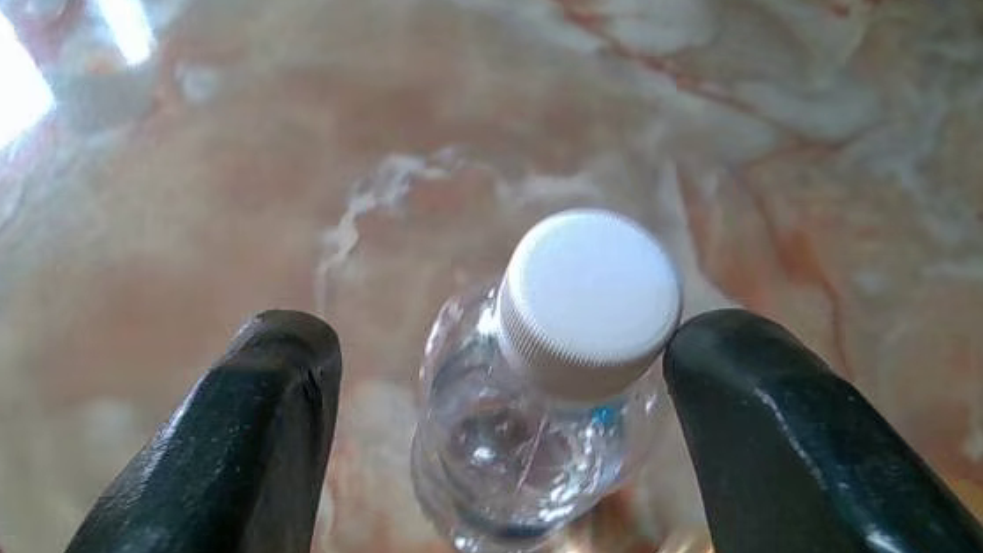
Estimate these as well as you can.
Grasp planning: width of the white cap located at (x=589, y=296)? Roughly is fine. 27 mm
